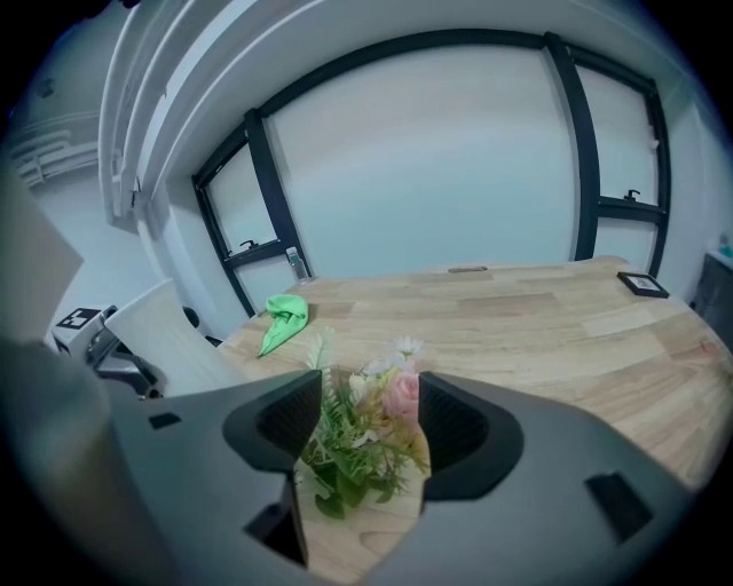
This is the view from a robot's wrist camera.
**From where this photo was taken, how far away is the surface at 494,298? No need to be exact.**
35 centimeters

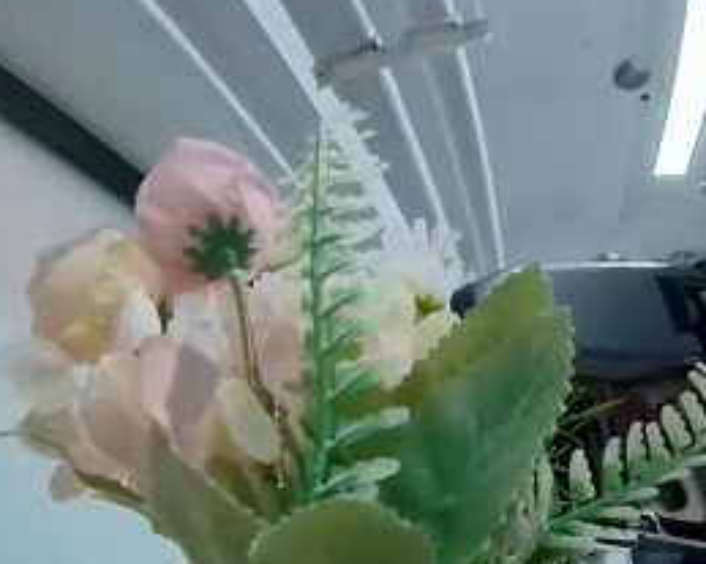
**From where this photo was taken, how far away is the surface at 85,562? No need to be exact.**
74 centimeters

